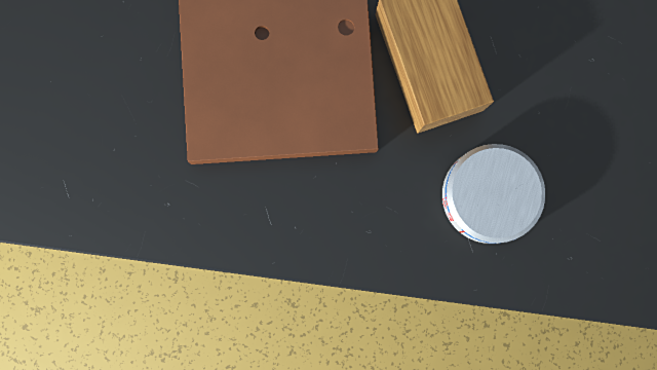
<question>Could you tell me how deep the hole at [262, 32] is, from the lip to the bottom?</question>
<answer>7 mm</answer>
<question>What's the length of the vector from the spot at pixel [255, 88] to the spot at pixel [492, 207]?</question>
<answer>228 mm</answer>
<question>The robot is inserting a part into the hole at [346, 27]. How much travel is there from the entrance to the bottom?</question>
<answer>4 mm</answer>
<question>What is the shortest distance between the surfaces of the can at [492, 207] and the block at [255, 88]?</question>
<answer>65 mm</answer>
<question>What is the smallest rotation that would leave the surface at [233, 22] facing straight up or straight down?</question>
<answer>0°</answer>
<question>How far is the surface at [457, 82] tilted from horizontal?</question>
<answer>0°</answer>
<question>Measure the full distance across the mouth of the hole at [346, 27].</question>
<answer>14 mm</answer>
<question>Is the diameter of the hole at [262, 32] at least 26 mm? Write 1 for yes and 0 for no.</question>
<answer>0</answer>
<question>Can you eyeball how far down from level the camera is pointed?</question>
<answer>85°</answer>
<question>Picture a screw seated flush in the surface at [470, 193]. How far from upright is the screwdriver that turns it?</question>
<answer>0°</answer>
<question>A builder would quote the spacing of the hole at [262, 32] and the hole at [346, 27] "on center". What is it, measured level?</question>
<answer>74 mm</answer>
